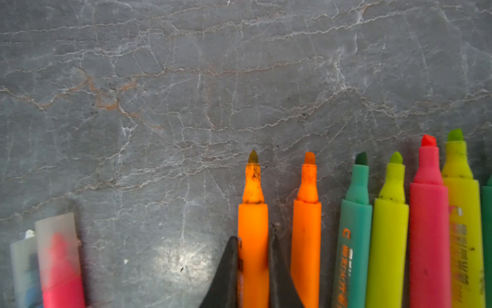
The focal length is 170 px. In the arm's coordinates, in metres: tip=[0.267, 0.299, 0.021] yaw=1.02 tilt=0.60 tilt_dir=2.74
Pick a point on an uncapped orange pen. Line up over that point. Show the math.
Uncapped orange pen: pixel (253, 218)
Spot straight below the gripper: (250, 247)
Error right in the image ≈ 0.003 m
Error up in the image ≈ 0.018 m
Image right, in the arm's axes = (cos(yaw), sin(yaw)) = (cos(1.02), sin(1.02)) = (0.523, 0.852)
Image up, in the arm's axes = (-sin(yaw), cos(yaw)) = (-0.852, 0.523)
Move = error right × image right + error up × image up = 0.003 × (0.523, 0.852) + 0.018 × (-0.852, 0.523) = (-0.014, 0.012) m
Goal = tip + move = (0.267, 0.299) + (-0.014, 0.012) = (0.253, 0.311) m
Length of the move = √((-0.014)² + 0.012²) = 0.018 m
Lined up to begin with (within 0.02 m)? 0.018 < 0.02, so yes
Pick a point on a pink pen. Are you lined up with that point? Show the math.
Pink pen: pixel (62, 280)
Spot straight below the gripper: (250, 247)
Error right in the image ≈ -0.102 m
Error up in the image ≈ -0.016 m
Image right, in the arm's axes = (cos(yaw), sin(yaw)) = (cos(1.02), sin(1.02)) = (0.523, 0.852)
Image up, in the arm's axes = (-sin(yaw), cos(yaw)) = (-0.852, 0.523)
Move = error right × image right + error up × image up = -0.102 × (0.523, 0.852) + (-0.016) × (-0.852, 0.523) = (-0.040, -0.095) m
Goal = tip + move = (0.267, 0.299) + (-0.040, -0.095) = (0.227, 0.204) m
Length of the move = √((-0.040)² + (-0.095)²) = 0.103 m
Lined up (within 0.02 m)? 0.103 ≥ 0.02, so no
